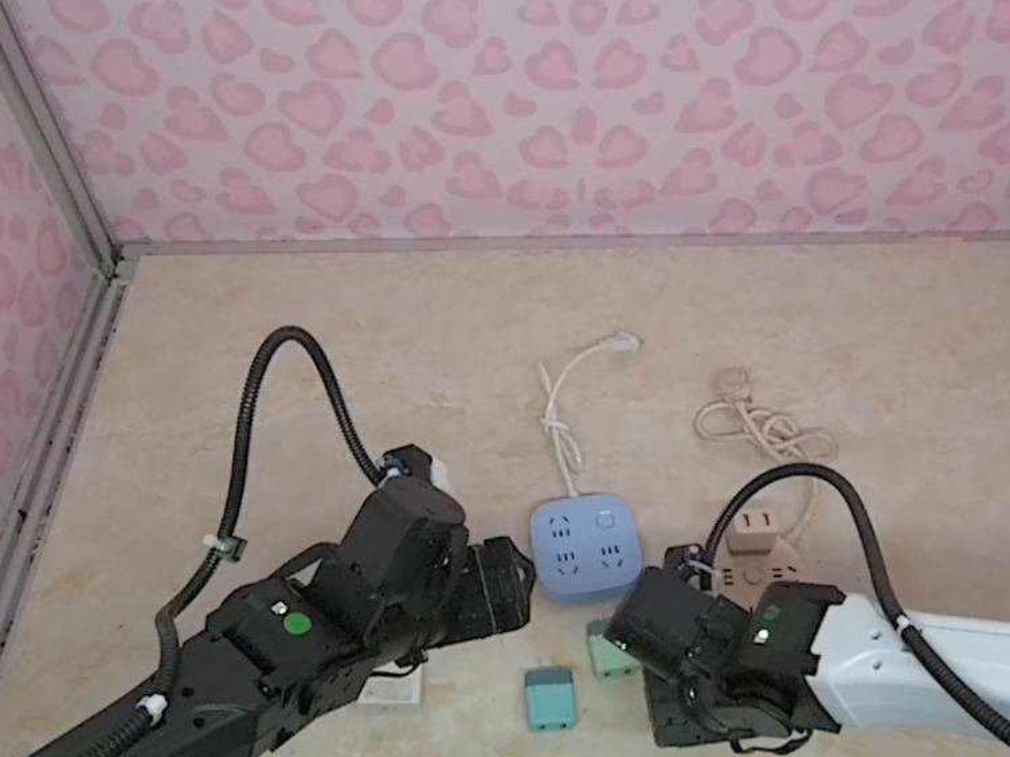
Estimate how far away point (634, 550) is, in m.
0.94
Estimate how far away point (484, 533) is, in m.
0.98
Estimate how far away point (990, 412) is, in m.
1.07
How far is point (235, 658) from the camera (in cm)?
55.0
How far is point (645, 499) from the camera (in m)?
1.01
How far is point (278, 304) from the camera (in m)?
1.20
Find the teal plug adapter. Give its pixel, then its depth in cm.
(552, 697), 86.2 cm
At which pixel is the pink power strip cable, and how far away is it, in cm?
(727, 400), 105.6 cm
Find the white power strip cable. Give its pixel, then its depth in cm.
(621, 342), 111.2 cm
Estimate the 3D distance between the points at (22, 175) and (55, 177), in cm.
5.0
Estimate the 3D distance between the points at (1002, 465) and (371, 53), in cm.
78.8
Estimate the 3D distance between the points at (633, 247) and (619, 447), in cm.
29.1
